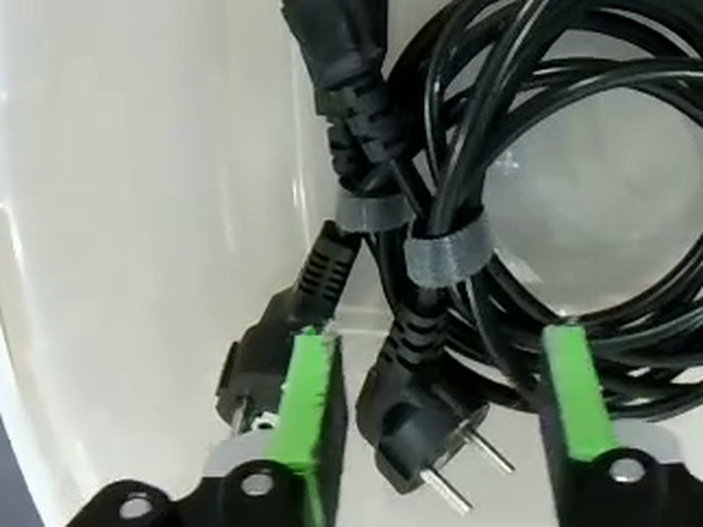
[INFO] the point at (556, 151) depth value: 22.7 cm
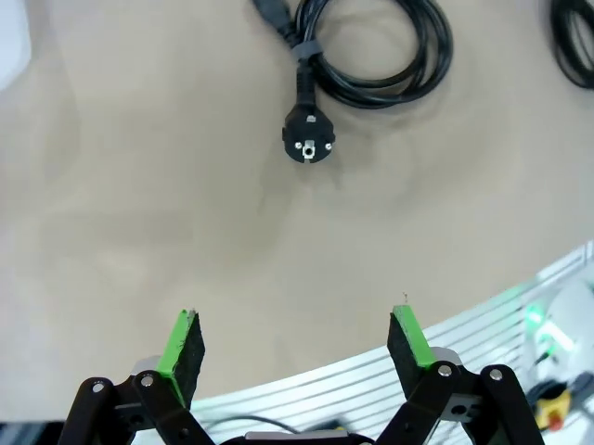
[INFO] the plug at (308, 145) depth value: 21.8 cm
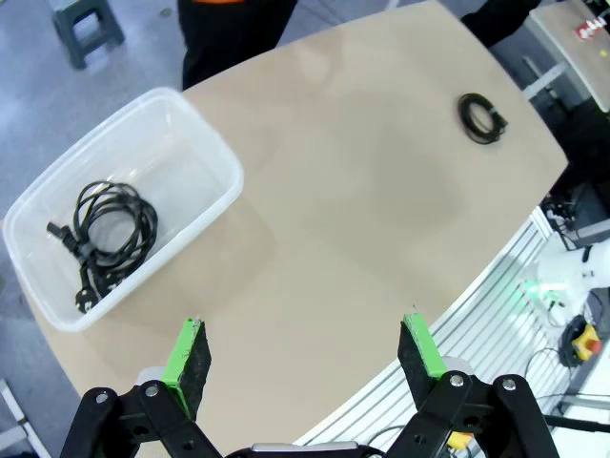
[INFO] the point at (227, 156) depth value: 44.6 cm
